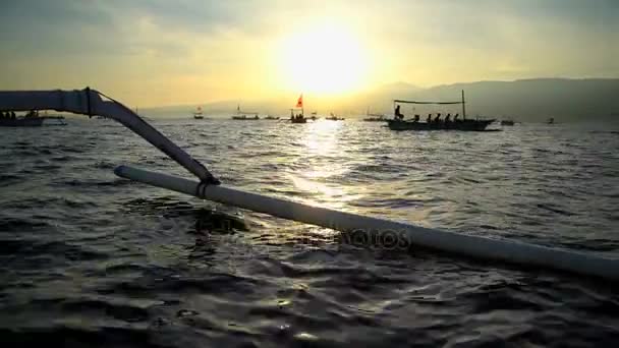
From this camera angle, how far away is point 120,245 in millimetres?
6168

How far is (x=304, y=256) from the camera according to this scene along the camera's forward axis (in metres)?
5.79

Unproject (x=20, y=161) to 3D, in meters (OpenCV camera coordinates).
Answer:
(-13.15, -0.58, 17.88)

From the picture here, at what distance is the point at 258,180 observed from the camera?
1428 centimetres

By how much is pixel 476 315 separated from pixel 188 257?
3826 millimetres

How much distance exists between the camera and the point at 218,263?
5465mm

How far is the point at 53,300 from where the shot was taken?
13.5ft

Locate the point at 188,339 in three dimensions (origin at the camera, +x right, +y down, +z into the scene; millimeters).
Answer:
(-1056, 1448, 3432)

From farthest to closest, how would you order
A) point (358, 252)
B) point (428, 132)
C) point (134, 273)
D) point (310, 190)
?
point (428, 132) > point (310, 190) > point (358, 252) > point (134, 273)

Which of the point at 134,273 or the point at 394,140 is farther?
the point at 394,140

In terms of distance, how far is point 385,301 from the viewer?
434 cm

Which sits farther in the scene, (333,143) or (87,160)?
(333,143)

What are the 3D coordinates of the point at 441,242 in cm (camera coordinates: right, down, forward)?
(195, 101, 579)

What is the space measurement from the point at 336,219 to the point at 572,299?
3327mm

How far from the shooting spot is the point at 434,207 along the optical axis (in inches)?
386

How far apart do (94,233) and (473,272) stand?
615 cm

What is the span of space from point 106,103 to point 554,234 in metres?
8.01

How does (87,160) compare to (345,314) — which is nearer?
(345,314)

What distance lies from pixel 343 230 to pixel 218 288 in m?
2.63

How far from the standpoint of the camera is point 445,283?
4883 mm

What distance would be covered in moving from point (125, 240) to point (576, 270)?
6.57 metres

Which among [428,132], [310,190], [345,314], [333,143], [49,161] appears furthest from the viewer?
[428,132]

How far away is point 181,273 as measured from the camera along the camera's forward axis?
16.5 ft
